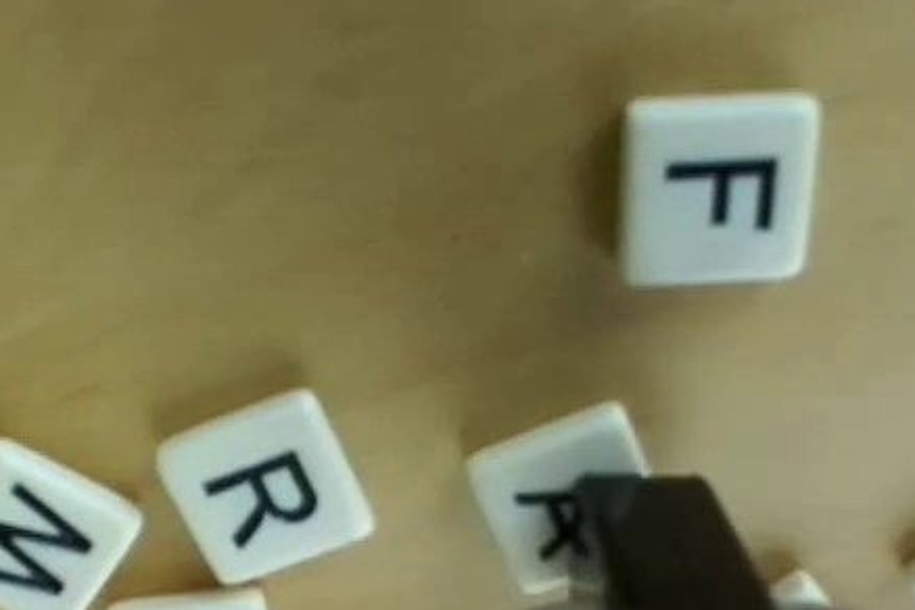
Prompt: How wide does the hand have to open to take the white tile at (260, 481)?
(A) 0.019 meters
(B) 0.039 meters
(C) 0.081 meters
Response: (A) 0.019 meters

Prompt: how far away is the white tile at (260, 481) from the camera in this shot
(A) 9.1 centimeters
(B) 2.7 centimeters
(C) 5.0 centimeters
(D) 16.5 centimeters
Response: (D) 16.5 centimeters

